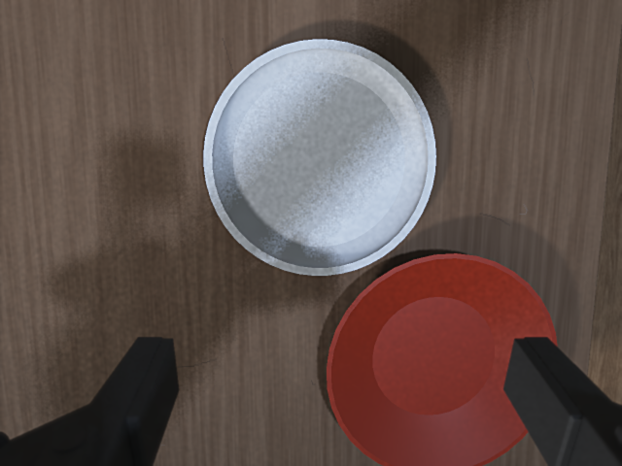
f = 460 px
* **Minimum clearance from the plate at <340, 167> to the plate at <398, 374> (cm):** 1.2
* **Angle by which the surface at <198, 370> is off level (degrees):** 0
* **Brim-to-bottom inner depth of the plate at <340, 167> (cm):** 1.1
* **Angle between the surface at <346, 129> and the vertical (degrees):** 90
